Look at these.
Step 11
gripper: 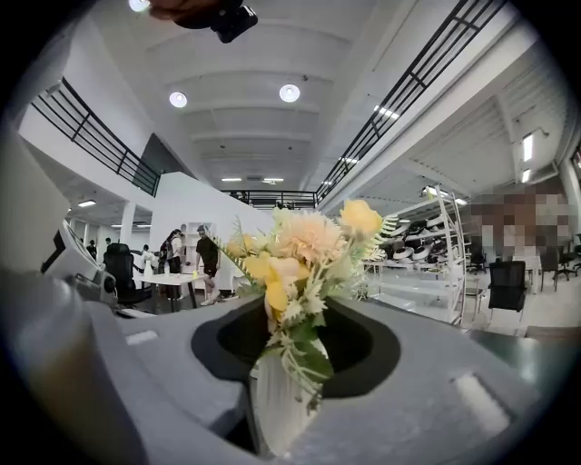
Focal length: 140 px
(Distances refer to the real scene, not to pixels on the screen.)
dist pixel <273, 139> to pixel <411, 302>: 24.6 ft
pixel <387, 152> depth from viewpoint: 6.4 ft
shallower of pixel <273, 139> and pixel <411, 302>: pixel <411, 302>
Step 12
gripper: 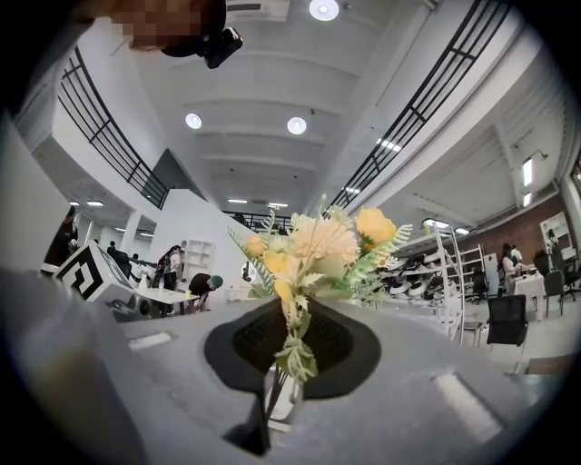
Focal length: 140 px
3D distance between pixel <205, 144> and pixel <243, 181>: 9.0 ft
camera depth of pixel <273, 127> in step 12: 14.6 ft
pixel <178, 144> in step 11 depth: 14.2 ft
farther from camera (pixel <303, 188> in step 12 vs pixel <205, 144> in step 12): pixel <303, 188> in step 12
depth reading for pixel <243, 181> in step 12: 23.8 ft
